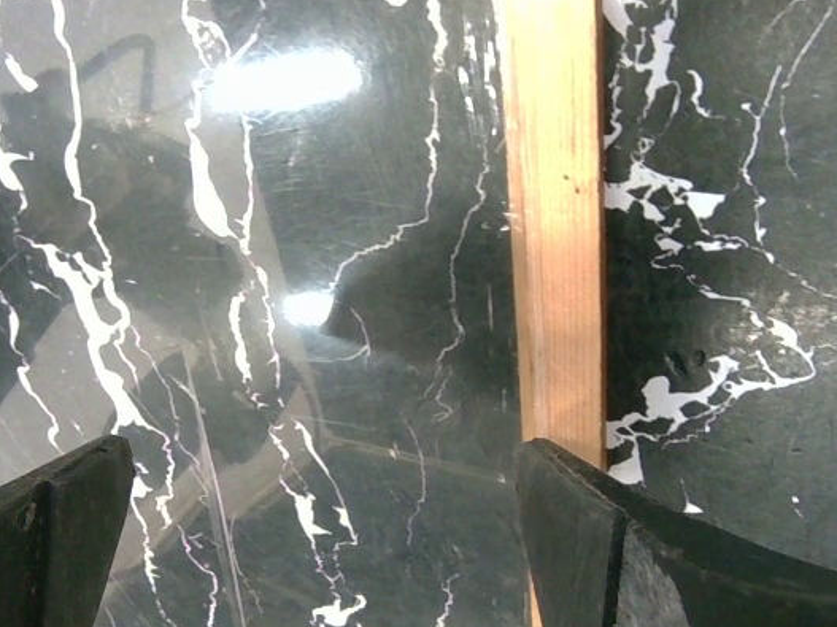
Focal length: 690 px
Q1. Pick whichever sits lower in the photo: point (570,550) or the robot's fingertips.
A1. point (570,550)

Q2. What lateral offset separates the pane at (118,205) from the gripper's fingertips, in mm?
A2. 58 left

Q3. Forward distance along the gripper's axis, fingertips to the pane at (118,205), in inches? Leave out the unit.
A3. 3

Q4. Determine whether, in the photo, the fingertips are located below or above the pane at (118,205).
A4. below

